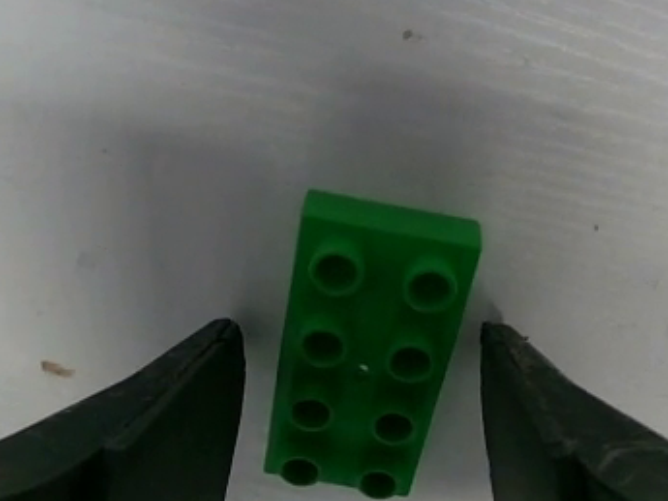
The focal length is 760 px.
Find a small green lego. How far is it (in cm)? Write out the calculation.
Location: (382, 271)
Opposite edges: (283, 333), (449, 365)
Span in pixels = sqrt((449 - 283)^2 + (365 - 333)^2) = 169 px
Actual span: about 3.1 cm
Depth = focal length * actual span / span in pixels = 760 * 3.1 / 169 = 13.9 cm
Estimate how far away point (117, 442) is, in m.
0.086
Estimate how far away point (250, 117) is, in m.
0.129
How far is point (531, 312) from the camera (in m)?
0.147
